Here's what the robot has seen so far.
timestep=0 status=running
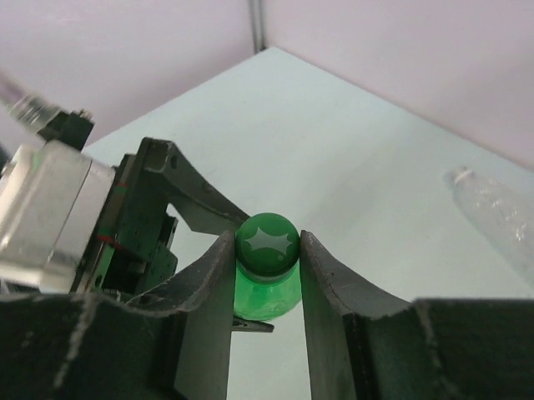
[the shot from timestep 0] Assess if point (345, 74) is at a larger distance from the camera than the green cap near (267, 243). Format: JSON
{"value": true}
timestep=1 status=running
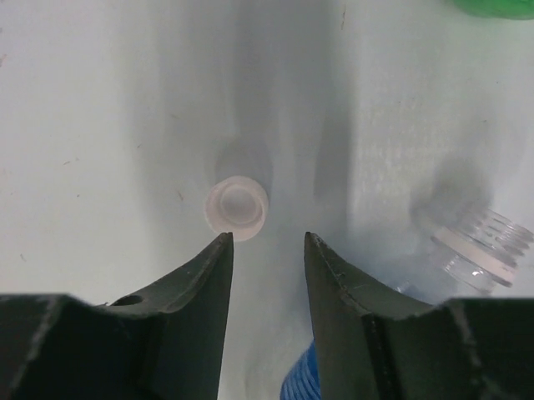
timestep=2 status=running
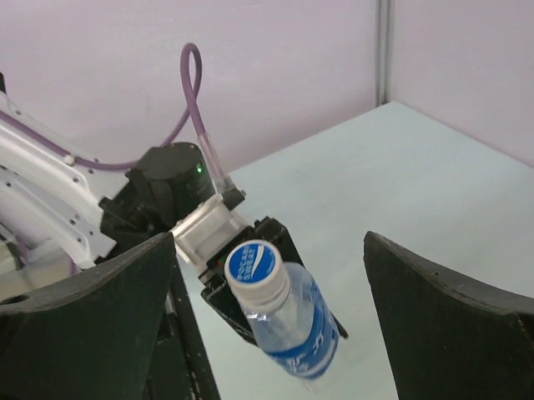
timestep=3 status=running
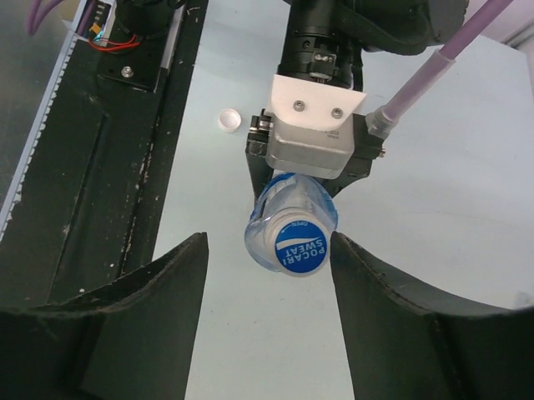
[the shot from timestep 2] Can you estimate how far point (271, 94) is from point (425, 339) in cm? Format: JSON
{"value_cm": 79.5}
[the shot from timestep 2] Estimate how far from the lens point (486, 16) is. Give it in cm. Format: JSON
{"value_cm": 60.0}
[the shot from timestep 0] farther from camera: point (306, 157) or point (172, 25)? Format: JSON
{"value": "point (172, 25)"}
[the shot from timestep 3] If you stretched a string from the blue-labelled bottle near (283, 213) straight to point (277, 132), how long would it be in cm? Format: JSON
{"value_cm": 4.0}
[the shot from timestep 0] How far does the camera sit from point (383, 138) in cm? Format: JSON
{"value_cm": 61.7}
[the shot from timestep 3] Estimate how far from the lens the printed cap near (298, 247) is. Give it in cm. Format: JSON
{"value_cm": 14.7}
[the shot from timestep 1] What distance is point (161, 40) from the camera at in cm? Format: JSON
{"value_cm": 15.4}
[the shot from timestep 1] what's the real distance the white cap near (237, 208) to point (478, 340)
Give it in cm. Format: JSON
{"value_cm": 14.6}
